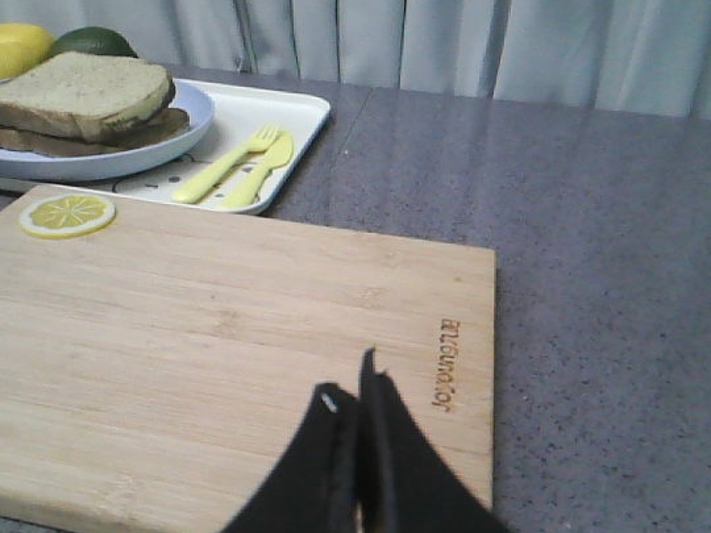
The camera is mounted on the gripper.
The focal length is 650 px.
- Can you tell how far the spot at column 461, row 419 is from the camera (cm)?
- 30.2 cm
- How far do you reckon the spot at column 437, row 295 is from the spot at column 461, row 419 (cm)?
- 9.6 cm
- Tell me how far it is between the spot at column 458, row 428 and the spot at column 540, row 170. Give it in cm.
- 34.7 cm
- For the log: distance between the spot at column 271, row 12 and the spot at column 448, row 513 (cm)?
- 73.3 cm
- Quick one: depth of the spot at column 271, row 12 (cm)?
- 72.8 cm
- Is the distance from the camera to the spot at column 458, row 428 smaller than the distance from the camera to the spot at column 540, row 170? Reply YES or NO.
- YES
